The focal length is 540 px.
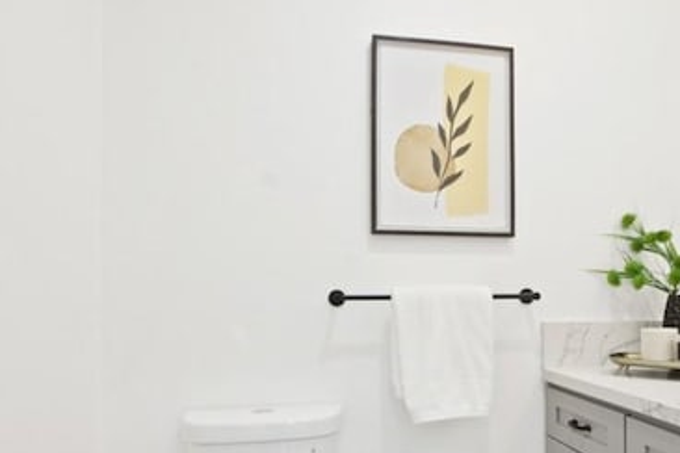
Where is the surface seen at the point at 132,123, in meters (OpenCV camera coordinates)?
(-0.53, -0.26, 1.54)

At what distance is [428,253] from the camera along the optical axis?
154cm

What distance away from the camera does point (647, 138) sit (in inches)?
65.0

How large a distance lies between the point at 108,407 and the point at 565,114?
60.5 inches

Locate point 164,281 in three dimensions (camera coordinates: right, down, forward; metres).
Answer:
(-0.45, 0.15, 1.49)

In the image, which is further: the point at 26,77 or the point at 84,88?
the point at 84,88

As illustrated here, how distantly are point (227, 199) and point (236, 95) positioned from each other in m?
0.29

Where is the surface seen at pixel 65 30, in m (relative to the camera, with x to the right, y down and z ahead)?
(-0.59, -0.42, 1.36)

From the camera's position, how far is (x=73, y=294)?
4.34 ft

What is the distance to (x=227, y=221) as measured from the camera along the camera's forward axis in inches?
60.0

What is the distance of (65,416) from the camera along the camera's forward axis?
1242 mm

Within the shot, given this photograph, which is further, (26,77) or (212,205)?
(212,205)

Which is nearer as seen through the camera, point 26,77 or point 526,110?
point 26,77

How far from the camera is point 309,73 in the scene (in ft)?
5.22

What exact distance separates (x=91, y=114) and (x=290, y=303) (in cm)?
68

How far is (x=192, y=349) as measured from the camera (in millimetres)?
1470

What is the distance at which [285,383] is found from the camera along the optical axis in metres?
1.47

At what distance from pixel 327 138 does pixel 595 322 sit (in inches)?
38.2

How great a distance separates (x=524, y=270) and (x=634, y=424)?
583mm

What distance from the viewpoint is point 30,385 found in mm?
1097

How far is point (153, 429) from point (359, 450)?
55 cm
